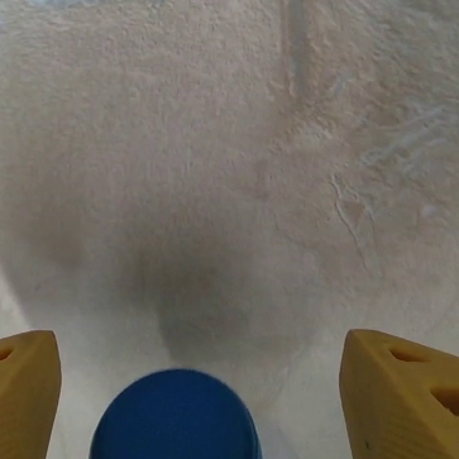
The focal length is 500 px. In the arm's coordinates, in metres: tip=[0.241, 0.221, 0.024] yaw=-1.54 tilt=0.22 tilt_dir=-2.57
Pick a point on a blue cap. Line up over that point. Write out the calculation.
Blue cap: pixel (176, 425)
Spot straight below the gripper: (200, 352)
Offset right in the picture ~ -0.005 m
Offset up in the picture ~ -0.004 m
Picture right, in the arm's axes = (cos(yaw), sin(yaw)) = (cos(-1.54), sin(-1.54)) = (0.031, -1.000)
Picture up, in the arm's axes = (-sin(yaw), cos(yaw)) = (1.000, 0.031)
Move = offset right * picture right + offset up * picture up = -0.005 * (0.031, -1.000) + (-0.004) * (1.000, 0.031) = (-0.004, 0.005) m
New position = tip + move = (0.241, 0.221) + (-0.004, 0.005) = (0.237, 0.226) m
Distance to move = sqrt((-0.004)**2 + 0.005**2) = 0.006 m
Already lined up (within 0.02 m)? 0.006 < 0.02, so yes
